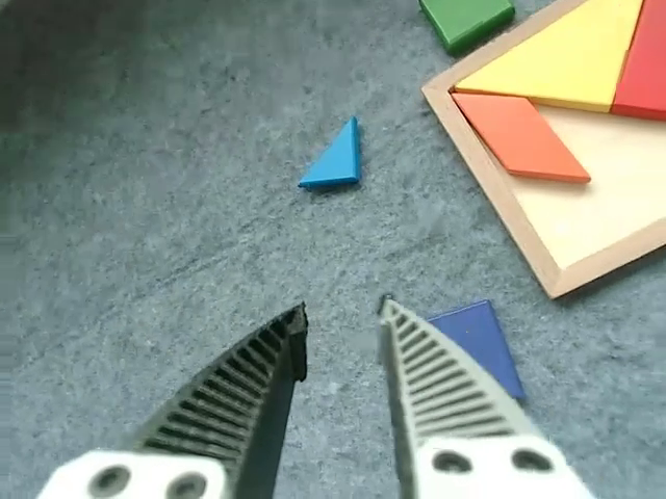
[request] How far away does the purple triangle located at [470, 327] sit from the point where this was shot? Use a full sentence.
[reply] Looking through the camera, the purple triangle located at [470, 327] is about 212 mm away.
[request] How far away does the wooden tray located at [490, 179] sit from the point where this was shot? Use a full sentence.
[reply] Looking through the camera, the wooden tray located at [490, 179] is about 219 mm away.
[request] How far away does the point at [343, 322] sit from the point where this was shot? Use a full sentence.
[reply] Looking through the camera, the point at [343, 322] is about 243 mm away.
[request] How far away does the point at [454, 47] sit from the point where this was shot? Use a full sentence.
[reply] Looking through the camera, the point at [454, 47] is about 235 mm away.
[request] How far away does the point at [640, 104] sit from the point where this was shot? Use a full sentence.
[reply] Looking through the camera, the point at [640, 104] is about 197 mm away.
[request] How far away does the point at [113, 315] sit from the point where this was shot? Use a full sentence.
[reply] Looking through the camera, the point at [113, 315] is about 298 mm away.
